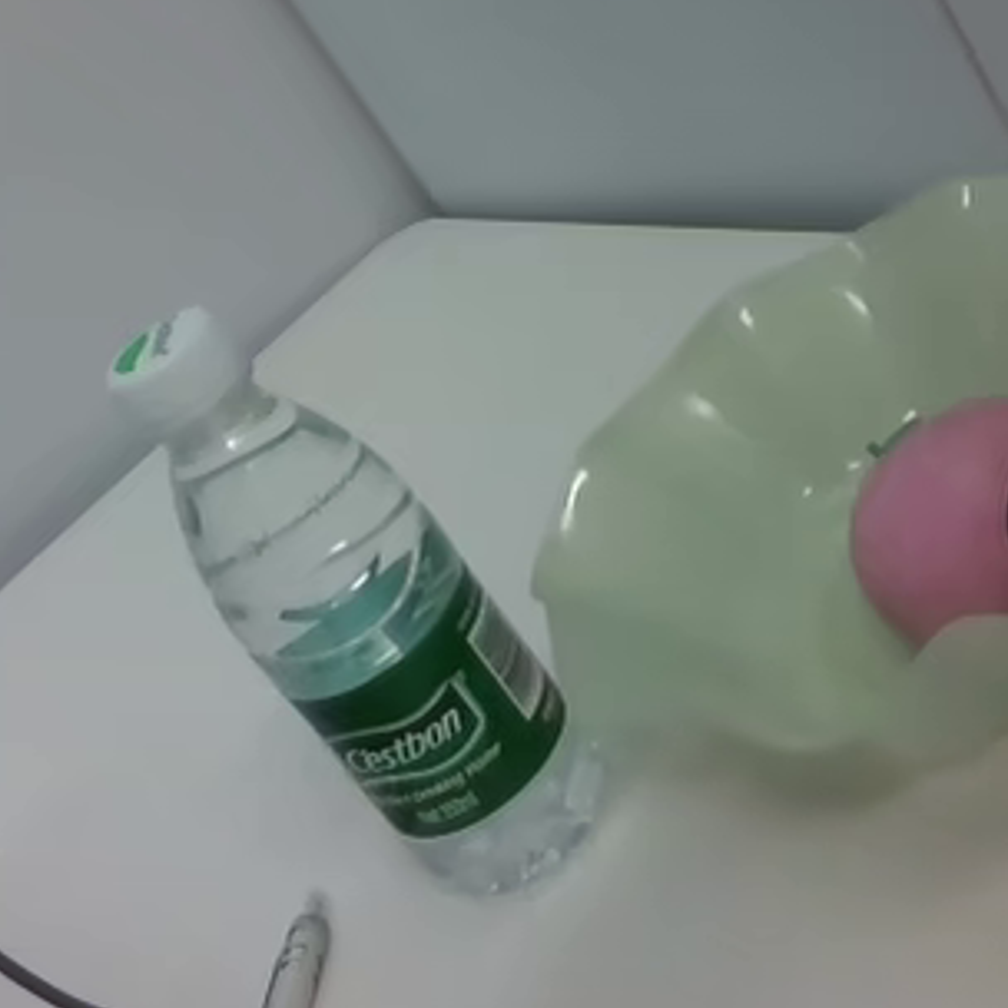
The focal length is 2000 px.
If the photo were rotated 180 degrees, which side of the bottle at (369,638) would the pink peach at (949,522) be on, left or right?
a: right
b: left
b: left
Someone faces the lens and wants the bottle at (369,638). Starting from the pink peach at (949,522), which way should they reach, their right or left?
a: left
b: right
b: right
